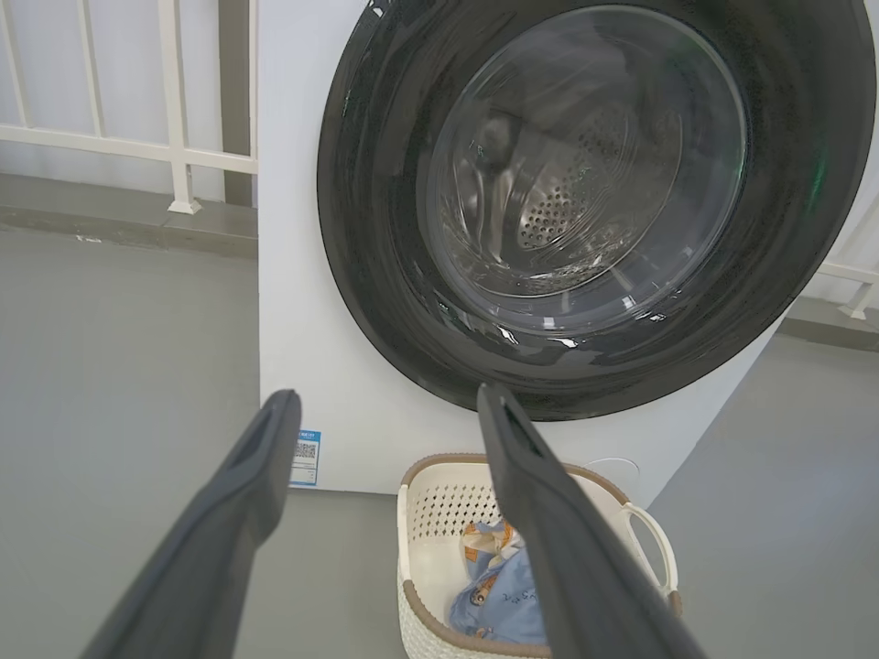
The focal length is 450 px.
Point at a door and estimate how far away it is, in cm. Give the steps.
Pixel: (366, 183)
Edge pixels: (320, 210), (848, 210)
Size in the image = 848 − 320 = 528 px
Actual size ≈ 46.8 cm
Distance = focal length × actual size ÷ size in the image = 450 × 46.8 ÷ 528 = 39.9 cm
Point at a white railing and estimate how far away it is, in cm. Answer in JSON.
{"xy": [92, 137], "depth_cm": 112.4}
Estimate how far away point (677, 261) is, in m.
0.473
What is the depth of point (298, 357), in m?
0.495
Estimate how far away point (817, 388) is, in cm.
115.4
